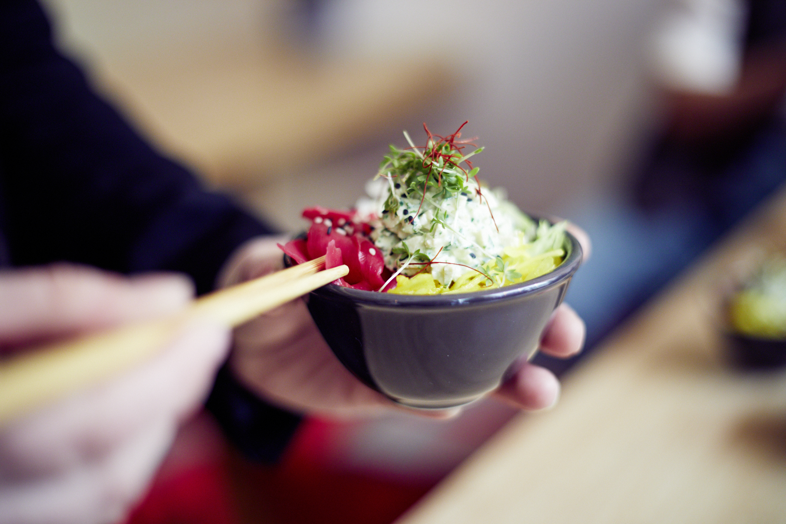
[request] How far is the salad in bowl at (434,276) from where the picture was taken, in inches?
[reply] 11.6 inches
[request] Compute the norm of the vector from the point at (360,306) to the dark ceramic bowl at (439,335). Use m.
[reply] 0.034 meters
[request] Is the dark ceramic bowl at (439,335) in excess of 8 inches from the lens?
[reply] yep
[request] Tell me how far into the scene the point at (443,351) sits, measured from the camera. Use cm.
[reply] 27.1 centimeters
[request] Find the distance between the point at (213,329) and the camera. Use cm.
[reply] 23.1 centimeters
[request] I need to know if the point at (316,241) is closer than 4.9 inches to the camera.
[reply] nope
